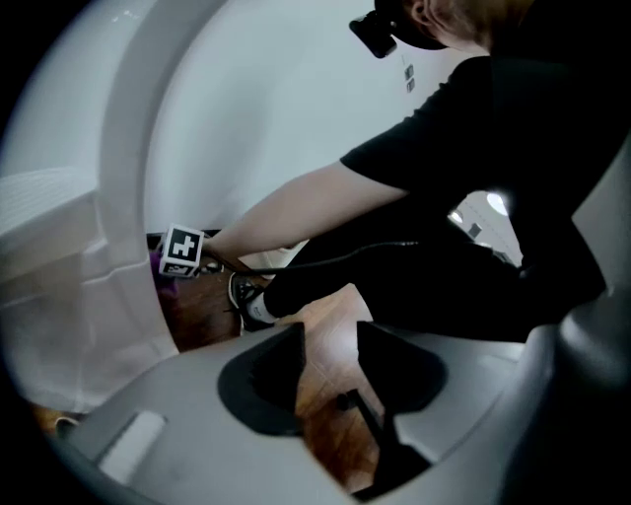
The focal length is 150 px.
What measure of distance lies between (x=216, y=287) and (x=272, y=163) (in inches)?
19.79

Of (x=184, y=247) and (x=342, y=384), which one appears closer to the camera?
(x=184, y=247)

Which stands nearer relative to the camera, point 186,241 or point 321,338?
point 186,241

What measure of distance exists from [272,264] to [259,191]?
0.294 meters

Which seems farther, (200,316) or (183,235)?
(200,316)

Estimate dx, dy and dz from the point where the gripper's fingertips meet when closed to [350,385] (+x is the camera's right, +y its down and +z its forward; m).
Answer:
(0.107, 0.455, 0.340)

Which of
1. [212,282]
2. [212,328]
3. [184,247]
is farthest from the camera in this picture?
[212,282]

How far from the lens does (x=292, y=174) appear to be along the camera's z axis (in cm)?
58.8

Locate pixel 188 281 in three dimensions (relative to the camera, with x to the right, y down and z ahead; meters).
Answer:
(-0.465, 0.105, 0.422)

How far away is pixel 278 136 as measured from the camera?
0.430 m

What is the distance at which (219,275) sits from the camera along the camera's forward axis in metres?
0.511

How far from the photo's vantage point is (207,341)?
0.332m

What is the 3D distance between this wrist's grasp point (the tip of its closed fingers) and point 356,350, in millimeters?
638

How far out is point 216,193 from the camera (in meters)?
0.432

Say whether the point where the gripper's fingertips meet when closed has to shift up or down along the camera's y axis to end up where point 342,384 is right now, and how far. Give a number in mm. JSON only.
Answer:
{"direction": "down", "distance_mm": 434}

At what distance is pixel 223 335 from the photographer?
37.3cm

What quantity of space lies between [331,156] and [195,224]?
2.176 feet

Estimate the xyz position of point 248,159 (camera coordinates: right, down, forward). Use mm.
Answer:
(-240, -312, 426)

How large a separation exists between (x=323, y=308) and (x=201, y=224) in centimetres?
62.2

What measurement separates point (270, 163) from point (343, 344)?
0.789 metres

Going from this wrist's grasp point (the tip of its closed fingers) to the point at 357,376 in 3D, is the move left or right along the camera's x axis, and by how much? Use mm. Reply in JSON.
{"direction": "right", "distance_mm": 143}

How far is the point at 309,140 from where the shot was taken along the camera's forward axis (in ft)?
1.688

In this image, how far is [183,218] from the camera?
398 mm

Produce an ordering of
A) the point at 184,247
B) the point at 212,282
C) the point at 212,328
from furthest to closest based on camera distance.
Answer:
the point at 212,282, the point at 212,328, the point at 184,247

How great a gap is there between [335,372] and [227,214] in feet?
2.393

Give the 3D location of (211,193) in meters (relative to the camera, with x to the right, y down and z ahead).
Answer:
(-0.367, -0.196, 0.419)

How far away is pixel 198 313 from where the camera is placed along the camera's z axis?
37.3cm
